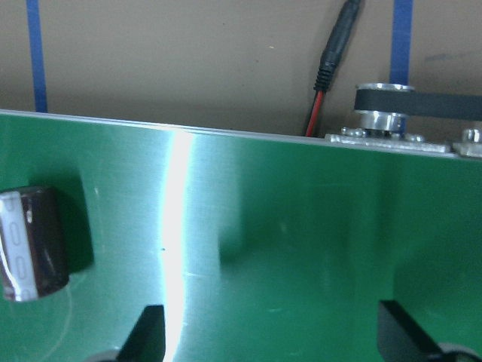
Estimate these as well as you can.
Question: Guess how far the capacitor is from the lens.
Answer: 0.174 meters.

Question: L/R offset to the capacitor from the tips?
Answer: 0.118 meters left.

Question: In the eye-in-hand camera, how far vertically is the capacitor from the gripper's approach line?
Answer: 0.027 meters up.

